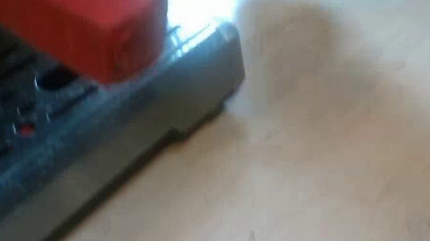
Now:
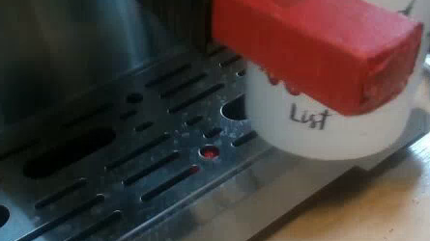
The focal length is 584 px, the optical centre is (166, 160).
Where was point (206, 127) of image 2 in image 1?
[21, 102]
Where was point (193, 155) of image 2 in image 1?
[8, 132]
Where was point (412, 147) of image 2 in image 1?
[228, 106]
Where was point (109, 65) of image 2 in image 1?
out of view
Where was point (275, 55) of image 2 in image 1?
[31, 26]
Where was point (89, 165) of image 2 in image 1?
out of view
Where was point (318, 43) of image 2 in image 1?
[66, 13]
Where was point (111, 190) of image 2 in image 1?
out of view
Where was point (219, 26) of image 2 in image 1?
out of view
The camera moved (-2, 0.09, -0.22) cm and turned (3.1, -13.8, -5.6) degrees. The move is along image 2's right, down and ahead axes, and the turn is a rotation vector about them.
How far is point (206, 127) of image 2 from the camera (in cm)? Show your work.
In image 1: (21, 102)
Lens distortion: small
Without the rotation = (21, 102) rotated by (-3.1, 13.8, 5.6) degrees = (169, 128)
Parallax in x = 169 − 206 = -37 px
Pixels from centre = 169 − 166 = 3 px
Depth = (focal length × move right − pixels from centre × move ahead) / parallax = (584 × (-2) − 3 × (-0.22)) / (-37) = (-1168 − (-0.66)) / (-37) = -1167.34 / (-37) = 31.5 cm
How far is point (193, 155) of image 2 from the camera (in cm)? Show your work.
In image 1: (8, 132)
Lens distortion: small
Without the rotation = (8, 132) rotated by (-3.1, 13.8, 5.6) degrees = (154, 156)
Parallax in x = 154 − 193 = -39 px
Pixels from centre = 154 − 166 = -12 px
Depth = (focal length × move right − pixels from centre × move ahead) / parallax = (584 × (-2) − (-12) × (-0.22)) / (-39) = (-1168 − 2.64) / (-39) = -1170.64 / (-39) = 30.0 cm
